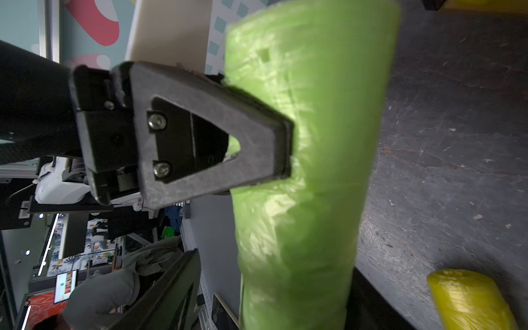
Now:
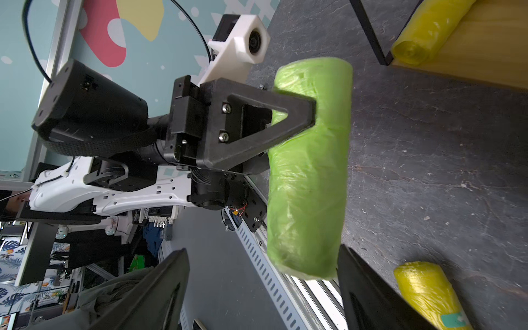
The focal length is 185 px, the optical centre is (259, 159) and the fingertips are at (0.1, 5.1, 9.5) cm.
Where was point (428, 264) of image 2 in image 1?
[477, 276]
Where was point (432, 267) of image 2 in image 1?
[483, 283]
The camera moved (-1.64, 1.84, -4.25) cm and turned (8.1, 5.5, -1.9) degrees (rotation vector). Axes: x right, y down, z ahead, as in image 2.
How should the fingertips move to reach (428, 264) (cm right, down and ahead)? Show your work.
In image 1: (477, 276)
Lens distortion: small
With the camera's turn undone = (477, 276) rotated by (-8.1, -5.5, 1.9) degrees = (454, 308)
Parallax in y = 308 - 264 = 44 px
Pixels from centre = 308 - 159 = 149 px
Depth = (focal length × move down - pixels from centre × move ahead) / parallax = (185 × 1.84 - 149 × (-4.25)) / 44 = (340.4 - (-633.25)) / 44 = 973.65 / 44 = 22.1 cm
Right of the camera ≈ 20.2 cm
Down from the camera ≈ 11.7 cm
From the fingertips = (right, down, depth) - fingertips = (20.2, 11.7, 22.1) - (0.1, 5.1, 9.5) = (20.1, 6.6, 12.6) cm
Between the fingers? no
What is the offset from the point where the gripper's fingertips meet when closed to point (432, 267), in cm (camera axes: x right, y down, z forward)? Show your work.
In image 1: (483, 283)
Lens distortion: small
With the camera's turn undone = (483, 283) rotated by (-8.1, -5.5, 1.9) degrees = (460, 316)
Parallax in y = 316 - 267 = 49 px
Pixels from centre = 316 - 159 = 157 px
Depth = (focal length × move down - pixels from centre × move ahead) / parallax = (185 × 1.84 - 157 × (-4.25)) / 49 = (340.4 - (-667.25)) / 49 = 1007.65 / 49 = 20.6 cm
Right of the camera ≈ 19.3 cm
Down from the camera ≈ 11.3 cm
From the fingertips = (right, down, depth) - fingertips = (19.3, 11.3, 20.6) - (0.1, 5.1, 9.5) = (19.2, 6.2, 11.1) cm
Between the fingers? no
